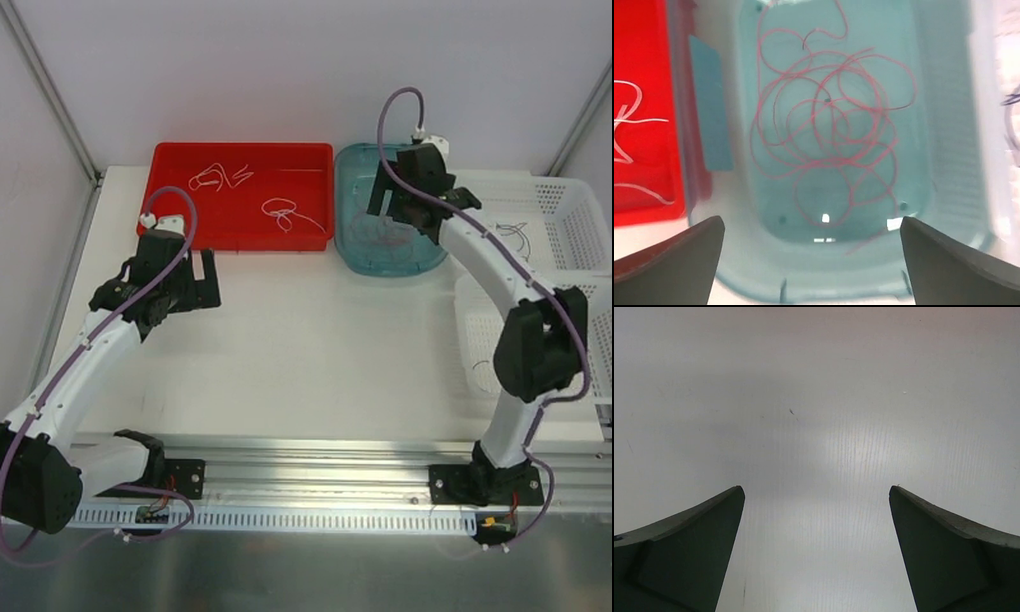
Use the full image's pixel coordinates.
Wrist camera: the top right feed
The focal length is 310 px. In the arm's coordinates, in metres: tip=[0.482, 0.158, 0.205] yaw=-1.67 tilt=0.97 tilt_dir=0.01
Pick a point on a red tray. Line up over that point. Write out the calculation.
Red tray: at (638, 45)
Spot straight below the gripper: (837, 221)
Error right in the picture ≈ -0.235 m
Error up in the picture ≈ 0.210 m
Picture right, in the arm's axes = (cos(yaw), sin(yaw)) = (cos(-1.67), sin(-1.67)) = (-0.099, -0.995)
Picture up, in the arm's axes = (-sin(yaw), cos(yaw)) = (0.995, -0.099)
Move = error right × picture right + error up × picture up = -0.235 × (-0.099, -0.995) + 0.210 × (0.995, -0.099) = (0.232, 0.213) m
Target = tip + move = (0.482, 0.158) + (0.232, 0.213) = (0.714, 0.371) m
Length of the move = √(0.232² + 0.213²) = 0.315 m
Lined up before moving (within 0.02 m)? 0.315 ≥ 0.02, so no
